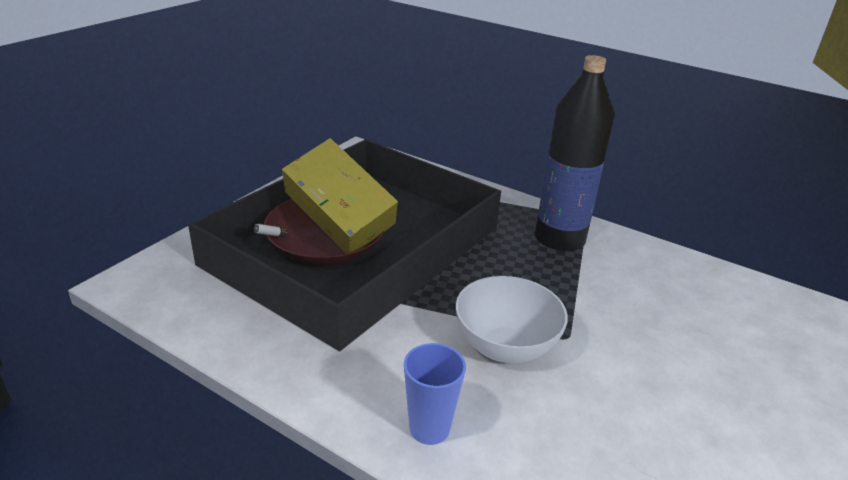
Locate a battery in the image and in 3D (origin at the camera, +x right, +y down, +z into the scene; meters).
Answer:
(270, 230), at (-0.233, -0.014, 0.985)

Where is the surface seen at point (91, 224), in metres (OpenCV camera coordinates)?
(-1.409, -0.066, 2.753)

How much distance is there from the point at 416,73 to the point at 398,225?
357.9 cm

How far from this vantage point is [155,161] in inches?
127.95

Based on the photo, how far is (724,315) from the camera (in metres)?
0.964

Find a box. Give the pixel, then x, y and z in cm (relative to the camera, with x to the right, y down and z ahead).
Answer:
(340, 196), at (-12.5, -6.5, 97.1)

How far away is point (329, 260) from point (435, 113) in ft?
10.152

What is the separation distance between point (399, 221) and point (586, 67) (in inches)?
15.71

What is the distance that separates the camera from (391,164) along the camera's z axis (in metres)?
1.212

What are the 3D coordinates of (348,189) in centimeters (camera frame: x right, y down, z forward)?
(-11.4, -7.6, 97.9)

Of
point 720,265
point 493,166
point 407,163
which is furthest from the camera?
point 493,166

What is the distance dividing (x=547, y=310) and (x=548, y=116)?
3.264 meters

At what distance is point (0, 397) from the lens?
1.887m

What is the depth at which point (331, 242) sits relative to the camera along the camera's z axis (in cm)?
105.8

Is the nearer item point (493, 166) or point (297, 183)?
point (297, 183)

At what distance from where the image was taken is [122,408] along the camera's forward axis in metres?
1.943

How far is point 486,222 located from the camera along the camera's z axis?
108.9 cm

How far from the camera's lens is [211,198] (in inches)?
117.29

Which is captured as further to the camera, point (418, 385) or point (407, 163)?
point (407, 163)
